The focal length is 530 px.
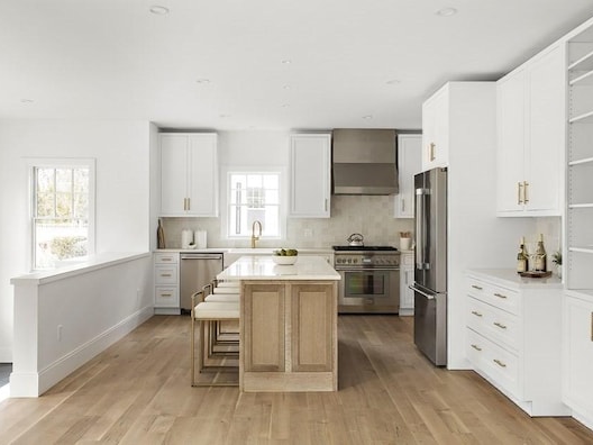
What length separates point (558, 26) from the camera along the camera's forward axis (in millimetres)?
3534

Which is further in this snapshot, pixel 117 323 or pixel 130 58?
pixel 117 323

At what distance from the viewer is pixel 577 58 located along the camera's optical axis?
3397 millimetres

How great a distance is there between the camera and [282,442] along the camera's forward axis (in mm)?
3082

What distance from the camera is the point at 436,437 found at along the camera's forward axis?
3.15 meters

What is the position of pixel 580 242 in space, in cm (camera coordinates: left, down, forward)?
(-178, 12, 331)

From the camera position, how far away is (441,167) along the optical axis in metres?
4.69

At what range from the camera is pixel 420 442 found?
10.1 feet

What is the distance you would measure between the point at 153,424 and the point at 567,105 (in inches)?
131

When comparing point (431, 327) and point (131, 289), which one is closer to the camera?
point (431, 327)

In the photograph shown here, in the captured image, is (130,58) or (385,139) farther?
(385,139)

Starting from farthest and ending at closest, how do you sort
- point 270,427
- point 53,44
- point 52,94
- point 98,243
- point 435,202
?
point 98,243
point 52,94
point 435,202
point 53,44
point 270,427

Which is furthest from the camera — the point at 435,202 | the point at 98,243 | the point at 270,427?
the point at 98,243

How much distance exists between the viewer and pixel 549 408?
3489 mm

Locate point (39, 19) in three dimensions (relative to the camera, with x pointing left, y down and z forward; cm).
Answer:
(168, -133, 347)

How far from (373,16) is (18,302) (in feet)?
10.7

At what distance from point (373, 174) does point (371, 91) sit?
2.18 m

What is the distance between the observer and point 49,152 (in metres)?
6.90

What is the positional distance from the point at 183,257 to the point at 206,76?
3.11 metres

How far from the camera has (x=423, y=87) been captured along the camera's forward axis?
509 centimetres

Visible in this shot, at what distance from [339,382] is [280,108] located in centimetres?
325

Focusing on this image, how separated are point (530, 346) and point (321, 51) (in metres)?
2.59

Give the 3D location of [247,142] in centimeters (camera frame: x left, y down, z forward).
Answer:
(72, -118, 777)
